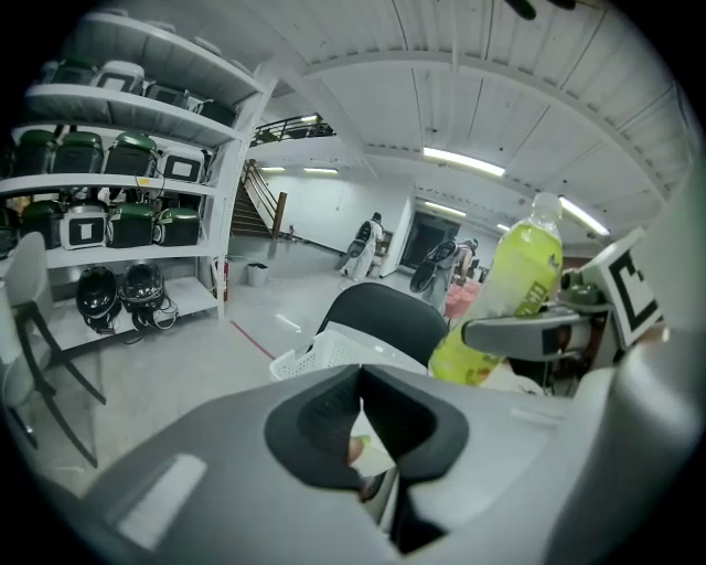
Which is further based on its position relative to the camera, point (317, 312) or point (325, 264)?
point (325, 264)

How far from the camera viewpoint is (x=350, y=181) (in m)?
4.351

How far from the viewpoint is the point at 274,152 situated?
3959 mm

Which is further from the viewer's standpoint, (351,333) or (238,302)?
(238,302)

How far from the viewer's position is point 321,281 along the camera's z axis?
9.370ft

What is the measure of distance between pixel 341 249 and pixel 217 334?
402.1cm

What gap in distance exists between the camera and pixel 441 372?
0.497 ft

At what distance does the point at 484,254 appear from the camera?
185.28 inches

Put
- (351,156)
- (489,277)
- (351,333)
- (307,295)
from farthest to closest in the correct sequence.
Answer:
(351,156)
(307,295)
(351,333)
(489,277)

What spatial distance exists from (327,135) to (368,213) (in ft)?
7.486

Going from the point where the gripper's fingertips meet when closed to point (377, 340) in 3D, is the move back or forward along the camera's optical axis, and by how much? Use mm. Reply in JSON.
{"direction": "forward", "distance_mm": 443}

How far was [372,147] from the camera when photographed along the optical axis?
2.838 m

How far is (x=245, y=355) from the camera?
93.9 centimetres

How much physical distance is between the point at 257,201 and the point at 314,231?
2.008 meters

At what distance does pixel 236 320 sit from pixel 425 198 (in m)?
5.205

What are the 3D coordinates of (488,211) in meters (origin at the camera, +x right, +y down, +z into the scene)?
(3.661, -1.999, 3.793)

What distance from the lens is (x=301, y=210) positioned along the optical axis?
16.472ft

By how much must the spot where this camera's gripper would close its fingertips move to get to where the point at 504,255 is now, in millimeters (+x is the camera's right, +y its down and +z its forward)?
(123, -77, 10)

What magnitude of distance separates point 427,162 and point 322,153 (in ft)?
9.335

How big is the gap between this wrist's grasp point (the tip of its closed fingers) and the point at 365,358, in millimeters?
416

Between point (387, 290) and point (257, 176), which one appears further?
point (257, 176)

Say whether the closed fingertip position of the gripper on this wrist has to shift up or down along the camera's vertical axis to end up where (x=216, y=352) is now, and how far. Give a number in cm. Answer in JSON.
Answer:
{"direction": "down", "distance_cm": 41.8}

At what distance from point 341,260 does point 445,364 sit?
13.700 feet

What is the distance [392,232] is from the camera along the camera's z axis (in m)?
4.179

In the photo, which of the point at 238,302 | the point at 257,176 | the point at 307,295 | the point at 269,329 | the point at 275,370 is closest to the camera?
the point at 275,370

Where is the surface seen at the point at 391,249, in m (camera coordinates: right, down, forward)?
(0.850, -0.839, 4.279)

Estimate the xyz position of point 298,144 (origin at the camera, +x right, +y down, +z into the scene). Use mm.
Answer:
(-1596, -3650, 3500)
